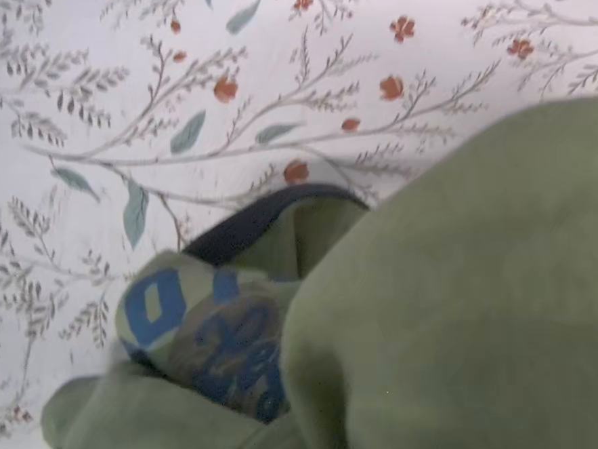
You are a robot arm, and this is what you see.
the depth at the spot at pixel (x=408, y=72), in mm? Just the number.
271

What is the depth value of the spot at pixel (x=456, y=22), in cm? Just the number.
26.9

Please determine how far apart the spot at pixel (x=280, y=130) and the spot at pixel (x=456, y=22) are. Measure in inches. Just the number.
4.9

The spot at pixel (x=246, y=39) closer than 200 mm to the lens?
nope

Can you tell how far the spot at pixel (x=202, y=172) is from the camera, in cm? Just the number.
29.8

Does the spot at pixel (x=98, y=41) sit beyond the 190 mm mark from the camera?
yep

